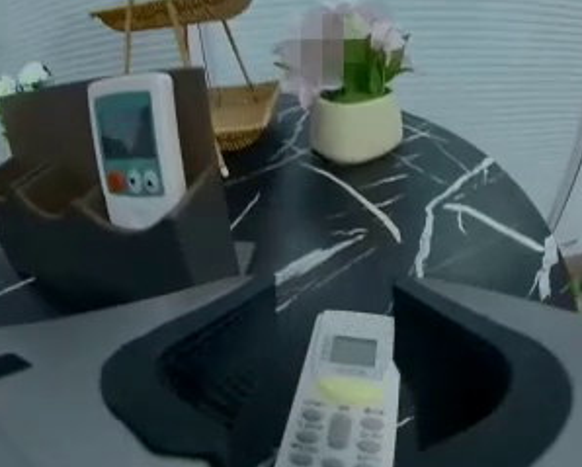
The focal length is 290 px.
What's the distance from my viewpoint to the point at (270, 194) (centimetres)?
Maybe 32.5 cm.
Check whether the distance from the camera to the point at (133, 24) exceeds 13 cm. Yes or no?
Yes
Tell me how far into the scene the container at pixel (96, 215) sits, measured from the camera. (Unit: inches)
Its depth is about 6.7 in.
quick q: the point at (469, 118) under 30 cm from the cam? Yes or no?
No
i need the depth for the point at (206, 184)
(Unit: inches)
About 6.9 in from the camera.
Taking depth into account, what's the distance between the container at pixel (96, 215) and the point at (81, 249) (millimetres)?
About 36 mm apart.
